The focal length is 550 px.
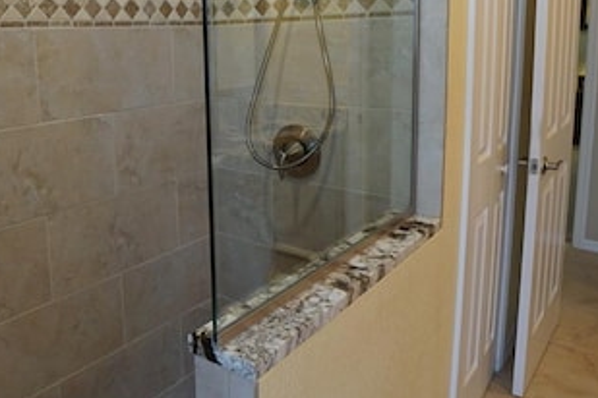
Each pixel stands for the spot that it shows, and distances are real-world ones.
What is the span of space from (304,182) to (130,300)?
72cm

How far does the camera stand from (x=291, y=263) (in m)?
1.41

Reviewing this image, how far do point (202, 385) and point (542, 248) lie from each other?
1.83 m

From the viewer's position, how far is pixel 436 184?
1682mm

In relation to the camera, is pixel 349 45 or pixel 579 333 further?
pixel 579 333

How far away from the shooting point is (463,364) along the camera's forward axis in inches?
82.8

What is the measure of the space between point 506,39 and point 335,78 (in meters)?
0.70

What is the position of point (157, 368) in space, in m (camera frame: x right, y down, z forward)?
(-0.53, 0.61, 2.08)

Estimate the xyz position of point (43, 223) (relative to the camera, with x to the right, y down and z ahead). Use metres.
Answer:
(-0.75, 0.07, 1.55)

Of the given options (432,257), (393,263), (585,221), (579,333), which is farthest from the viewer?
(585,221)

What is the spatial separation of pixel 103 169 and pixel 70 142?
157 millimetres

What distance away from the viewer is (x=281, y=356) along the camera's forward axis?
39.2 inches

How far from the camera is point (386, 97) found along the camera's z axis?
5.71 feet

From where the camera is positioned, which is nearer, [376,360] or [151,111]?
[376,360]

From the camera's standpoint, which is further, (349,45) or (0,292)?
(349,45)

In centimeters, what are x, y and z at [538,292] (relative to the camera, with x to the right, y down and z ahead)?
(95, 36, 248)

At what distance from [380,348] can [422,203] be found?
0.48 metres

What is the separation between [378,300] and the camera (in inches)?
53.6

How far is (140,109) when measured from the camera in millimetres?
1788

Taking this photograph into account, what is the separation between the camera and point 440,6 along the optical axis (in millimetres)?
1532

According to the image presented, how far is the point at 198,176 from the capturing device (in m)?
2.09

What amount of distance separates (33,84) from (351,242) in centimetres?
97

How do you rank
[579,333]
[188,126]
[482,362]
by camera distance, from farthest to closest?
[579,333], [482,362], [188,126]
